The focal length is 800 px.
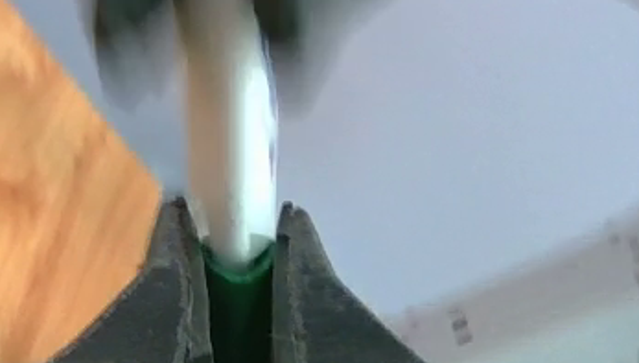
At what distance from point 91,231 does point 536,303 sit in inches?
11.88

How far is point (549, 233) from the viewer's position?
75.9 cm

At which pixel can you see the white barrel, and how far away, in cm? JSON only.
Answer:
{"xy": [232, 48], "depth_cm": 9.8}

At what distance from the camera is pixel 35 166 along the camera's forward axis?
52.2 cm

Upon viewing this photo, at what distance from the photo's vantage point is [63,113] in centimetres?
58.8

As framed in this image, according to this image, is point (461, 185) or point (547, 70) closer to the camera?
point (547, 70)

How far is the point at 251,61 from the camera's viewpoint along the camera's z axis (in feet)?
0.33

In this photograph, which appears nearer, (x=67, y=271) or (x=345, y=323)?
(x=345, y=323)

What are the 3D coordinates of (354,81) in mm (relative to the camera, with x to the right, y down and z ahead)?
(29, -86, 689)

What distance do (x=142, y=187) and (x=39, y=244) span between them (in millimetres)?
167

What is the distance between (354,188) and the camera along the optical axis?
740 mm

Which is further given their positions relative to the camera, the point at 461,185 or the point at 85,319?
the point at 461,185

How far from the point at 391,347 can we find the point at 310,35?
0.04 metres

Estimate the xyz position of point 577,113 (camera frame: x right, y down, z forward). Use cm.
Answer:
(21.9, -5.9, 69.9)

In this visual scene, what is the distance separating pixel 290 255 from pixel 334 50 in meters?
0.57

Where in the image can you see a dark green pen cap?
(236,297)

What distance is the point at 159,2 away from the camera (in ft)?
0.30

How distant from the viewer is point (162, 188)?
72.0cm

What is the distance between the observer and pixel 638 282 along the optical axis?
1.300 ft
